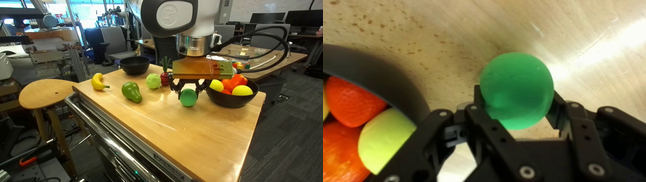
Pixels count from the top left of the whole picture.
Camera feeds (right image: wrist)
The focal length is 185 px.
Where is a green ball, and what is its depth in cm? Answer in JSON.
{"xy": [516, 75], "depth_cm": 13.0}
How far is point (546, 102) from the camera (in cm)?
13.3
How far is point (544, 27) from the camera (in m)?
0.152
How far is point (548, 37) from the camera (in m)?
0.157
